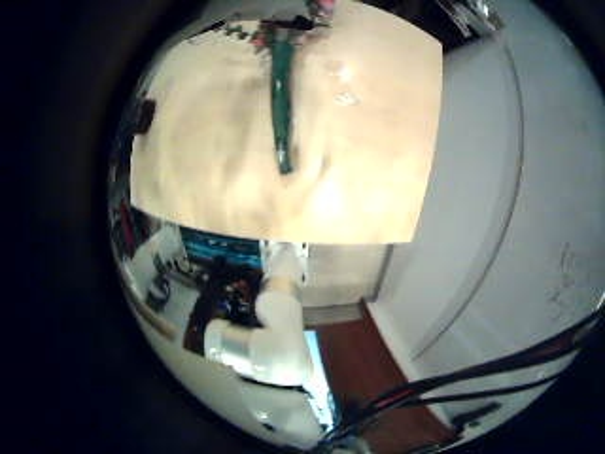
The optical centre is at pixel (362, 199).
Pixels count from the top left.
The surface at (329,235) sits 14 inches from the camera.
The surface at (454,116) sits 29 inches from the camera.
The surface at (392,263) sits 48 inches from the camera.
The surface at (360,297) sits 56 inches from the camera.
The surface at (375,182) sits 14 inches from the camera.
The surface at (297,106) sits 10 inches from the camera.
